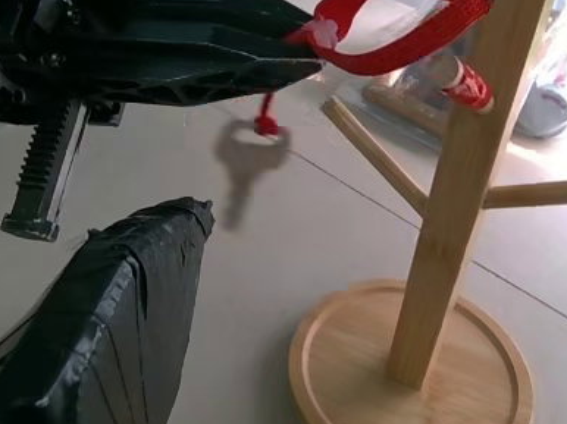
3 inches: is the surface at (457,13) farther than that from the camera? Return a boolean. True
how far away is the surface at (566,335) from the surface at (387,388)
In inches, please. About 4.7 inches
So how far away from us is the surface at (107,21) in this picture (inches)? About 6.6 inches
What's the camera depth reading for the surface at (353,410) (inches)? About 10.1 inches
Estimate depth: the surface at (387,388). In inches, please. About 10.6 inches
